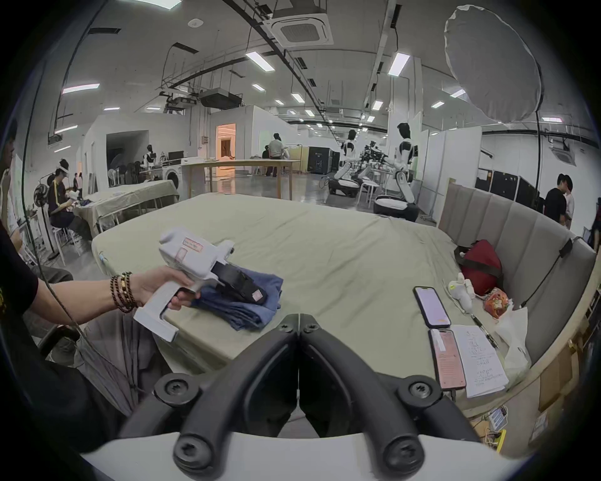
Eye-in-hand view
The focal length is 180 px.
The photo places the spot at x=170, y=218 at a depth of 0.88 m.
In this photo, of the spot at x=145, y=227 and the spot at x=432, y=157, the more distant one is the spot at x=432, y=157.
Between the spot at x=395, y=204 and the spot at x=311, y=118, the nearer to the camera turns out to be the spot at x=395, y=204.
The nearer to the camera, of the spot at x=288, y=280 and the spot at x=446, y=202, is the spot at x=288, y=280.
